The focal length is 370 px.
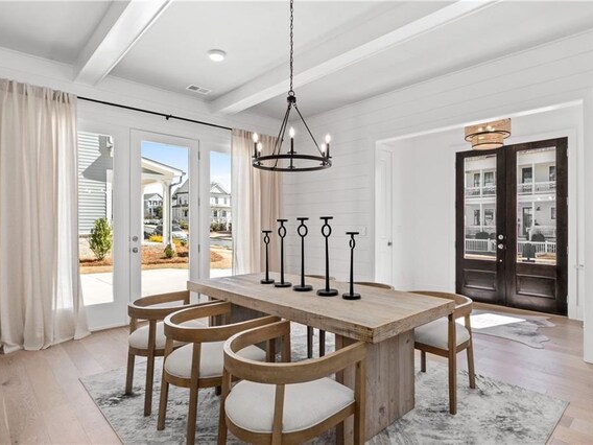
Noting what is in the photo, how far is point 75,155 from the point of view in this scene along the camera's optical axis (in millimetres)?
3856

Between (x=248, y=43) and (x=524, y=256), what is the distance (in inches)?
172

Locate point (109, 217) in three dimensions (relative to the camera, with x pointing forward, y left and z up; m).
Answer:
(4.16, 2.06, 0.05)

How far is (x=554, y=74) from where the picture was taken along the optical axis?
126 inches

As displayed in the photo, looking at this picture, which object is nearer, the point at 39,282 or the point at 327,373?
the point at 327,373

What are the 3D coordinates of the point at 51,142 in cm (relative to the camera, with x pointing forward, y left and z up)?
(370, 237, 78)

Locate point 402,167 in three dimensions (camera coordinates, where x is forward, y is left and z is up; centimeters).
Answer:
(611, -177, 91)

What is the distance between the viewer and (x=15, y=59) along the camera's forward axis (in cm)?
358

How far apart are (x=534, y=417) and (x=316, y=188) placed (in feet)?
12.7

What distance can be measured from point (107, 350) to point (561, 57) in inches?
190

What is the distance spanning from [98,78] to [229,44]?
57.3 inches

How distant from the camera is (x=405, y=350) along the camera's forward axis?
7.48 feet

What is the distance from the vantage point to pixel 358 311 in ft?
6.62

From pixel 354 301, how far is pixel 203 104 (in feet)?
12.0

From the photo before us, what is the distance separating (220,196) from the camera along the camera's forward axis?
5033 mm

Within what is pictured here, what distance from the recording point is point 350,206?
501cm

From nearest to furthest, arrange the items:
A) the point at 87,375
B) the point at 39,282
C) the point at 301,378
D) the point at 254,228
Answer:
1. the point at 301,378
2. the point at 87,375
3. the point at 39,282
4. the point at 254,228

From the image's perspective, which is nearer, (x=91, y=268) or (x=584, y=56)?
(x=584, y=56)

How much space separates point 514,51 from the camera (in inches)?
133

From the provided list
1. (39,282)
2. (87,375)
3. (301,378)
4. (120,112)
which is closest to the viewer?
(301,378)

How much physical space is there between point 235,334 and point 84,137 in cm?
328

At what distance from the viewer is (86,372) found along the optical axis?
2.98 m

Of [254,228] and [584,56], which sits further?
[254,228]
